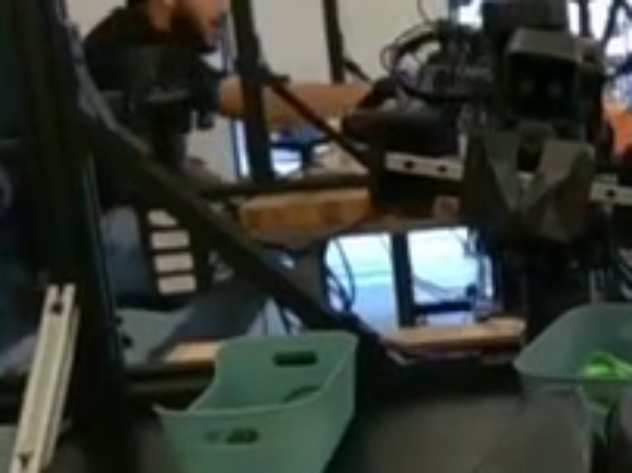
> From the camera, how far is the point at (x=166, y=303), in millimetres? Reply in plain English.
Approximately 2103 millimeters.
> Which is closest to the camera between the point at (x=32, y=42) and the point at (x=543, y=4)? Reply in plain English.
The point at (x=543, y=4), it seems.
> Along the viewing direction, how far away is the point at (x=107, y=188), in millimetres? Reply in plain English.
I'd estimate 806 millimeters.
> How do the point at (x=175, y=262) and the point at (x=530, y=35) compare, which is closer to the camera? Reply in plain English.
Closer: the point at (x=530, y=35)
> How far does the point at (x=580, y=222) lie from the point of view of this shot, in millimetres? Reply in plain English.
566 millimeters or so.
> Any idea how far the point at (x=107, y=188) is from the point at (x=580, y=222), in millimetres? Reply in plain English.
It comes to 385 millimeters.
